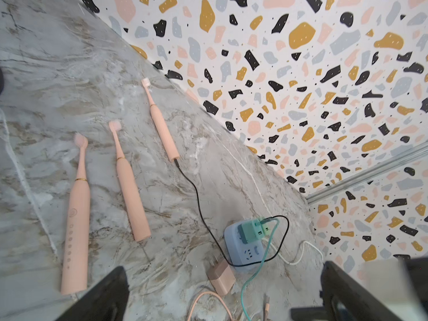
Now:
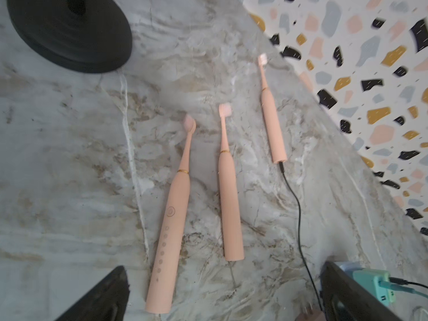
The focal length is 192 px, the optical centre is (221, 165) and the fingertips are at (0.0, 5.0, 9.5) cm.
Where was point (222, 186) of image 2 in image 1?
[122, 186]
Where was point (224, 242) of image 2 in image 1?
[132, 229]
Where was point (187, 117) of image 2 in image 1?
[77, 136]
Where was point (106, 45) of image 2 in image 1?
out of view
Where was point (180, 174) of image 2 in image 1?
[77, 182]
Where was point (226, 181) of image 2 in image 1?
[125, 181]
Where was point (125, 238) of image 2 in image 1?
[28, 246]
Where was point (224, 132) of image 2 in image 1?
[118, 143]
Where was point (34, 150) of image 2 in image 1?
out of view
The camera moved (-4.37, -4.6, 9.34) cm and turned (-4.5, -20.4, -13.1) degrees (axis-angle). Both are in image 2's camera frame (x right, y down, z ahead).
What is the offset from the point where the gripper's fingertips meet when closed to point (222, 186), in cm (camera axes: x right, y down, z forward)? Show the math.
Same point in image 1: (122, 186)
Lens distortion: small
Without the rotation = (122, 186) rotated by (4.5, 20.4, 13.1) degrees = (197, 156)
Shift in y = 156 - 186 = -30 px
Pixels from centre = 156 - 165 = -9 px
Depth = (focal length * move down - pixels from centre * move ahead) / shift = (192 * (-4.6) - (-9) * 9.34) / (-30) = (-883.2 - (-84.06)) / (-30) = -799.14 / (-30) = 26.6 cm
Right of the camera ≈ 0.1 cm
Down from the camera ≈ 2.7 cm
From the fingertips = (right, down, depth) - fingertips = (0.1, 2.7, 26.6) - (0.0, 5.0, 9.5) = (0.1, -2.3, 17.1) cm
If I closed now, would that point be between the fingertips? no
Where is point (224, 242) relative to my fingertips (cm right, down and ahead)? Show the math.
Same point in image 1: (132, 229)
Lens distortion: small
Without the rotation = (132, 229) rotated by (4.5, 20.4, 13.1) degrees = (198, 195)
Shift in y = 195 - 242 = -47 px
Pixels from centre = 195 - 165 = 30 px
Depth = (focal length * move down - pixels from centre * move ahead) / shift = (192 * (-4.6) - 30 * 9.34) / (-47) = (-883.2 - 280.2) / (-47) = -1163.4 / (-47) = 24.8 cm
Right of the camera ≈ 0.4 cm
Down from the camera ≈ 9.3 cm
From the fingertips = (right, down, depth) - fingertips = (0.4, 9.3, 24.8) - (0.0, 5.0, 9.5) = (0.4, 4.3, 15.3) cm
If I closed now, would that point be between the fingertips? no
